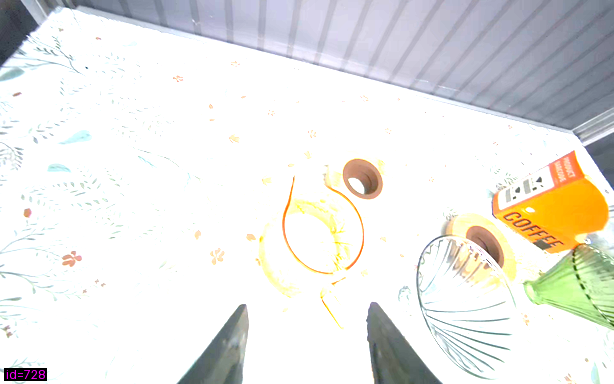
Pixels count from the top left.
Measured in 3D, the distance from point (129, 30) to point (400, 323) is 550 millimeters.
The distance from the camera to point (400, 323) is 253 millimeters.
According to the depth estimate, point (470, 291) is 222 millimeters from the camera.
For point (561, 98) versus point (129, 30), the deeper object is point (561, 98).
